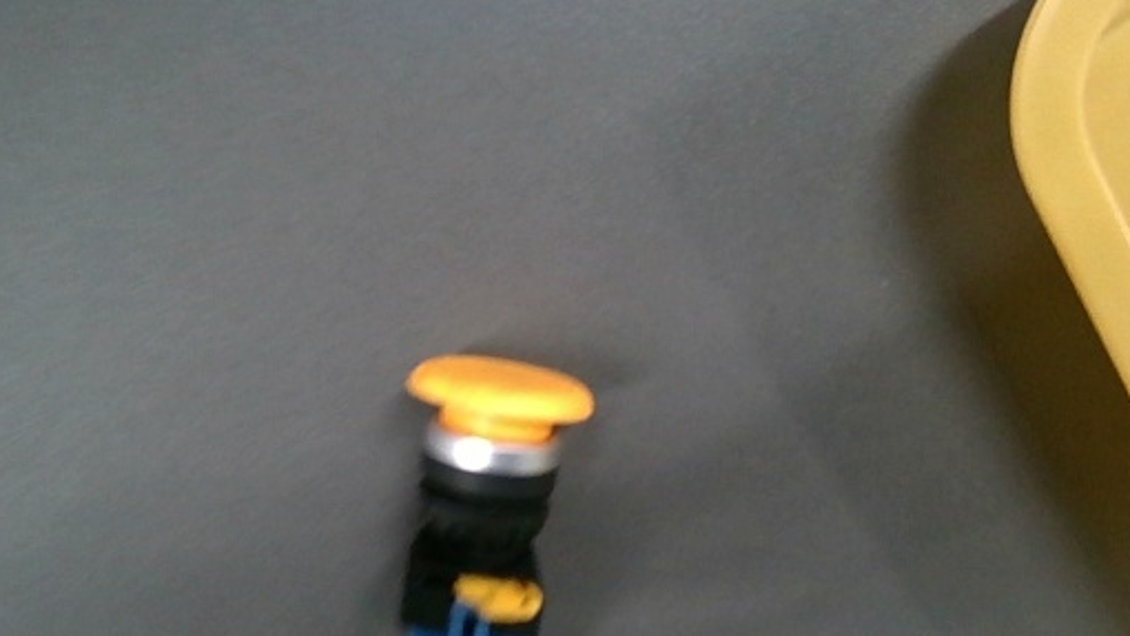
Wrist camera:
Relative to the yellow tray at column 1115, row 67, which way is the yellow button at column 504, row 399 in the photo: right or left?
left
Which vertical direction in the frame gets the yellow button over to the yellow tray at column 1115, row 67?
up
